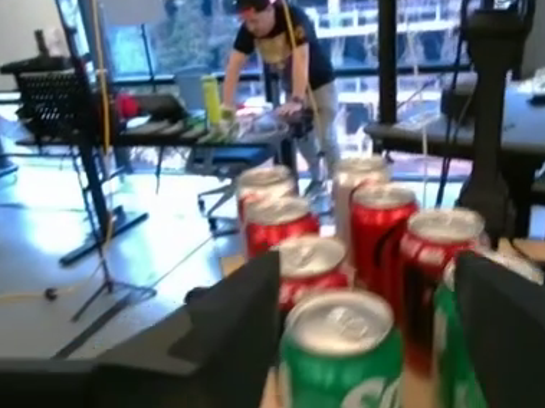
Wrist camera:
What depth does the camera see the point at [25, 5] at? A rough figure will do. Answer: approximately 3.8 m
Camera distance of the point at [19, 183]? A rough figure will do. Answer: approximately 4.6 m
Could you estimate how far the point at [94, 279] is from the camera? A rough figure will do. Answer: approximately 2.8 m
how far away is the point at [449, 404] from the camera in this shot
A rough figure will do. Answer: approximately 0.3 m
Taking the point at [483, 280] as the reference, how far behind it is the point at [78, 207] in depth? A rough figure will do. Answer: approximately 3.8 m
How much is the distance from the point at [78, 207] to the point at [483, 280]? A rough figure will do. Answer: approximately 4.2 m
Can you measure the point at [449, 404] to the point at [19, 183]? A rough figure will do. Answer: approximately 5.0 m
